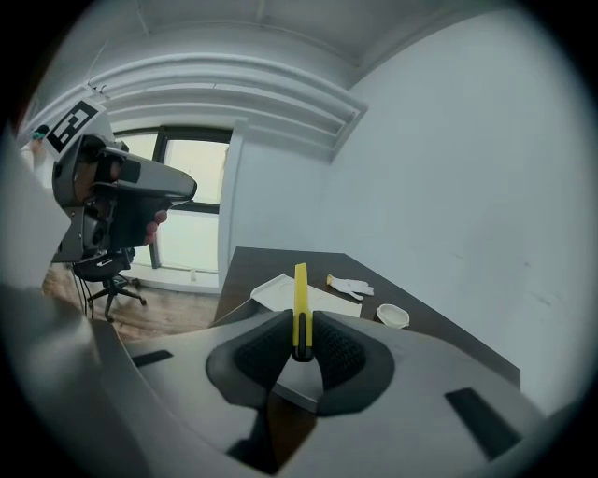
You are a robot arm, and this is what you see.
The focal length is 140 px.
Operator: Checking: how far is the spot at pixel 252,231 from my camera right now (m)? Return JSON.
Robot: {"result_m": 1.463}
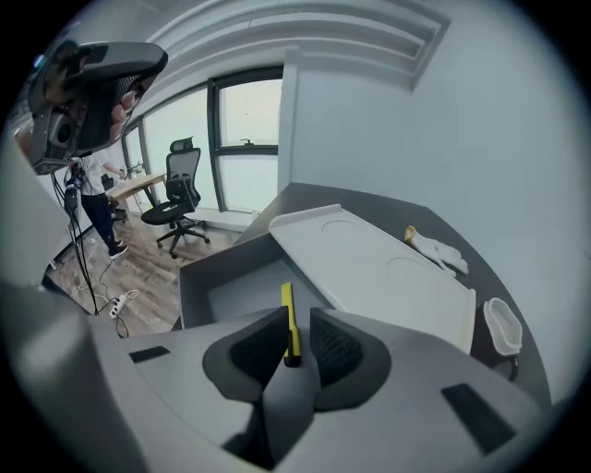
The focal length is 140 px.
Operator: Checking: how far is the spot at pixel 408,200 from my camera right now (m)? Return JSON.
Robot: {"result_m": 0.851}
